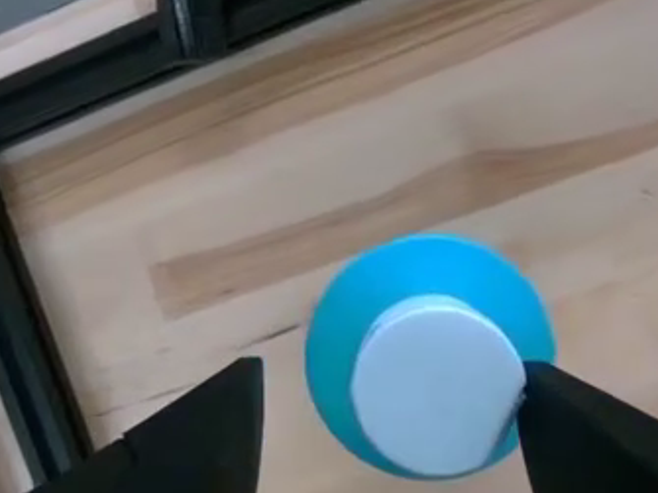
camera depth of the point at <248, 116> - 26.8 cm
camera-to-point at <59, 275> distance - 27.7 cm
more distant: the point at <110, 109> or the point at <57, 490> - the point at <110, 109>
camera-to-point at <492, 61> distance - 25.7 cm
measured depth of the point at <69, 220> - 27.6 cm
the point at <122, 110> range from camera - 27.4 cm
